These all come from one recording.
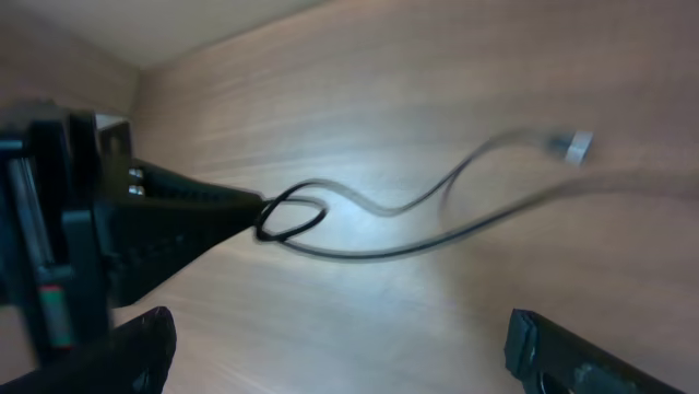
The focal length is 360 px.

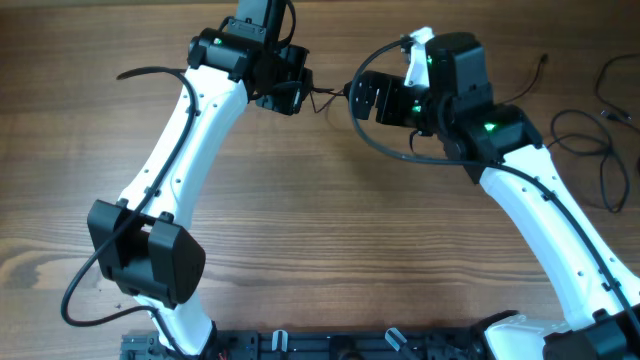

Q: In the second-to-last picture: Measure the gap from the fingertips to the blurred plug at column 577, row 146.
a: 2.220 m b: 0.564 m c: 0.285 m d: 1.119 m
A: c
